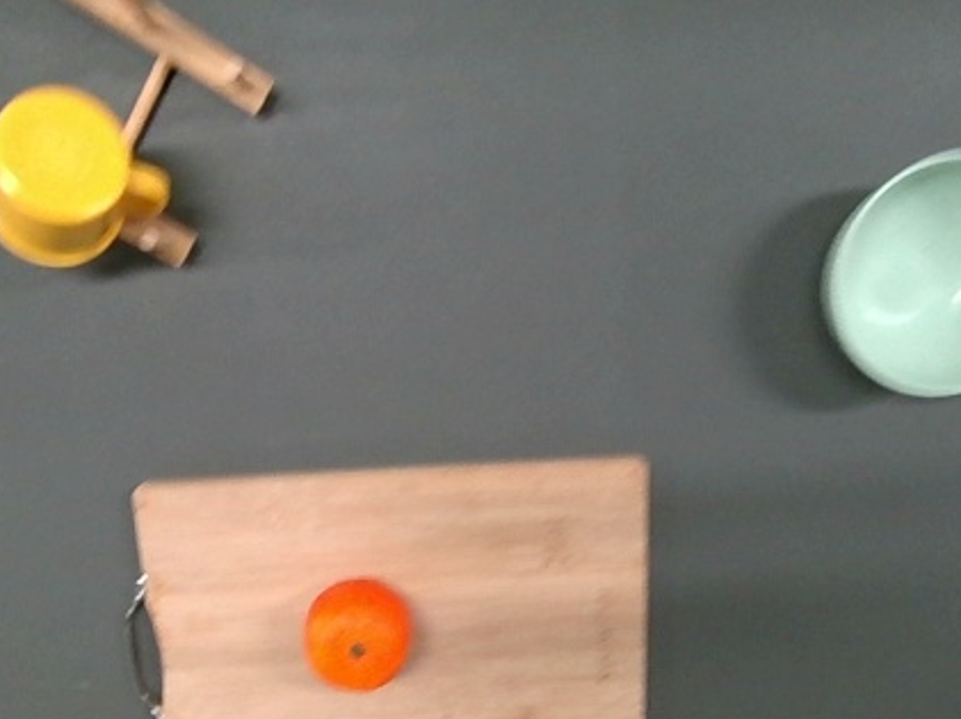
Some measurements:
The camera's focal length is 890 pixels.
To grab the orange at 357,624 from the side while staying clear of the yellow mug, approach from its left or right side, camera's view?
Right.
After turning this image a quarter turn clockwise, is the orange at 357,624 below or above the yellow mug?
Below.
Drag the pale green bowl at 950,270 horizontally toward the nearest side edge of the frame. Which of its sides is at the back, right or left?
Left.
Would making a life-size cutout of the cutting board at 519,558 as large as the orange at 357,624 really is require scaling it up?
No.
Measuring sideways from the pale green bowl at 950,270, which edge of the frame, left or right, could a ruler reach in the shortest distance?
Right.
